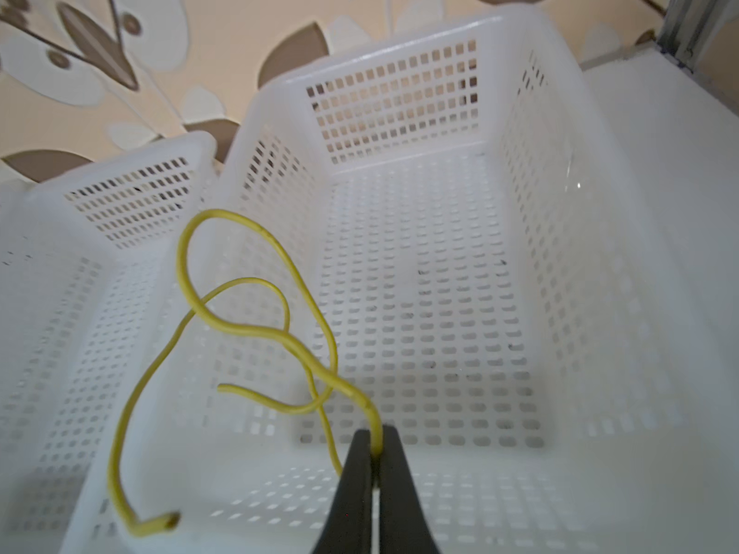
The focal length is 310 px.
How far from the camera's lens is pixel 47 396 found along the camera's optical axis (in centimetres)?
32.5

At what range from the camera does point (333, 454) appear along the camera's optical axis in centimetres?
22.1

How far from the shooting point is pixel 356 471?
0.075 metres

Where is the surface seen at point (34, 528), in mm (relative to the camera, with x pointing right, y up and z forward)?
(-280, -196, 271)

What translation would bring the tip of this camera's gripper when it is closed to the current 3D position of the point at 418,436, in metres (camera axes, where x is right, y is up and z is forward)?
(0.033, -0.054, 0.119)

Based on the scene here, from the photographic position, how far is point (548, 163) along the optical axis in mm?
208

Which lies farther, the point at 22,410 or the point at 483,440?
the point at 22,410

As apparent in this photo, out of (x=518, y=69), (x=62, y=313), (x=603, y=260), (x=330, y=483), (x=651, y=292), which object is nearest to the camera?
(x=651, y=292)

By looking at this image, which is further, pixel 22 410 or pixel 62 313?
pixel 62 313

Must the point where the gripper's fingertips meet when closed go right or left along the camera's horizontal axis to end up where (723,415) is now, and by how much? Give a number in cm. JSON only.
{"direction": "right", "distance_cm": 11.7}

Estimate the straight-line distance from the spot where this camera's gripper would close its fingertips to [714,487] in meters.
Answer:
0.110

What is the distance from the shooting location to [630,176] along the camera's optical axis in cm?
14.9

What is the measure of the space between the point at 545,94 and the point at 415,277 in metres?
0.156

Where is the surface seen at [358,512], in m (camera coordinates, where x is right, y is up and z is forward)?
(-0.002, -0.045, 0.065)

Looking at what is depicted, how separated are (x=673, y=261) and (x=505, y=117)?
8.13 inches

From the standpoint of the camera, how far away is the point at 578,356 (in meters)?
0.176

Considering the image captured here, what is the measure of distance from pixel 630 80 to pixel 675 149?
10.0 centimetres

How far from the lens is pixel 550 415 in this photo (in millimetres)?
197

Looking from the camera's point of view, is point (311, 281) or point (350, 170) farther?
point (350, 170)

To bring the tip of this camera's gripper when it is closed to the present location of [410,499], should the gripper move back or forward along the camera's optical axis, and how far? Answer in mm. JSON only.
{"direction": "back", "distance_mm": 28}

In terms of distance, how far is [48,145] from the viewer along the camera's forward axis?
0.382 meters

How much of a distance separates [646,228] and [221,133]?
1.414ft

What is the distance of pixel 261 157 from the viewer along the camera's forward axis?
0.913 ft

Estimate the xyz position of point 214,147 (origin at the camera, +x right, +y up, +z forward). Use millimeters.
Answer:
(-140, 110, 282)

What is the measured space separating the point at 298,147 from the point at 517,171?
8.54 inches

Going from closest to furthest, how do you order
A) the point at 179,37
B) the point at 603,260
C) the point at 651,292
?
the point at 651,292
the point at 603,260
the point at 179,37

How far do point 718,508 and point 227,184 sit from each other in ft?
0.986
